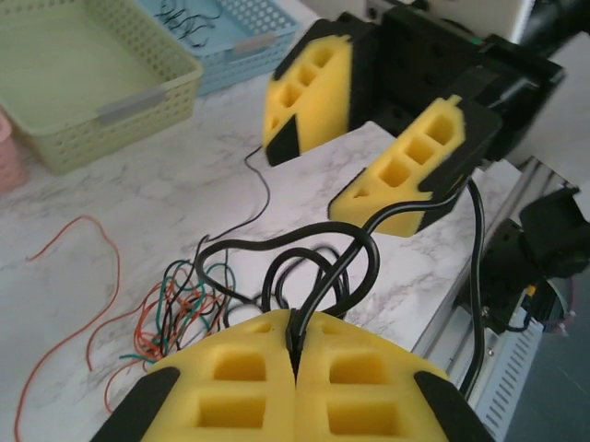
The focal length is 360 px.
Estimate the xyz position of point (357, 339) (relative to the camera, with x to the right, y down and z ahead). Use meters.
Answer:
(0.013, 0.025, 0.076)

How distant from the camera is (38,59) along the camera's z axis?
48.3cm

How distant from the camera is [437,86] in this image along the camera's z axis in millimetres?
166

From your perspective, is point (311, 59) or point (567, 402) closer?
point (311, 59)

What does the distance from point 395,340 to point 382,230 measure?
0.30 metres

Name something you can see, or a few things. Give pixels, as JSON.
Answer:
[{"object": "single orange wire", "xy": [118, 267]}, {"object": "black cable", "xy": [318, 267]}]

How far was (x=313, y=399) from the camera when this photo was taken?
2.26 inches

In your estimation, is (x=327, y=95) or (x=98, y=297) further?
(x=98, y=297)

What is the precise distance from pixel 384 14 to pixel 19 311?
0.38 m

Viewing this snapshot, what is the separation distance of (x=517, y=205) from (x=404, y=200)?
0.58m

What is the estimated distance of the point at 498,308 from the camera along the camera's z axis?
1.521 feet

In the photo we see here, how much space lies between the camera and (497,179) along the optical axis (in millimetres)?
627

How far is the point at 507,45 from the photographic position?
14.8 cm

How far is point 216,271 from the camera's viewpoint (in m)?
0.40

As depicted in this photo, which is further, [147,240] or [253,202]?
[253,202]

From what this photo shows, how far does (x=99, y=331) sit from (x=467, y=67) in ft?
1.18

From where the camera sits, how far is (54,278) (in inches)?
13.77

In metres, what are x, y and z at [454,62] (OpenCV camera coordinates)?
(0.069, -0.068, 0.153)
